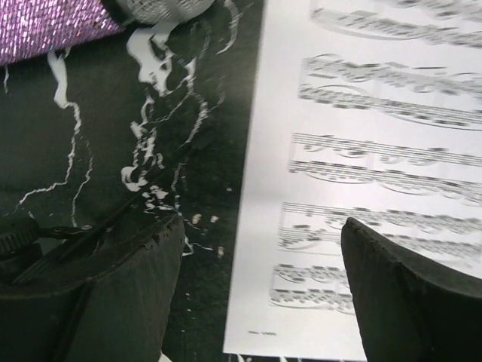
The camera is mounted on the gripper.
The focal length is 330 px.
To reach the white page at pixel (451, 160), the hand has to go right.
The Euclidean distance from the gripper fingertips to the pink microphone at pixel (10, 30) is 15.5 cm.
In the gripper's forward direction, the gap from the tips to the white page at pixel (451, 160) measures 7.2 cm.
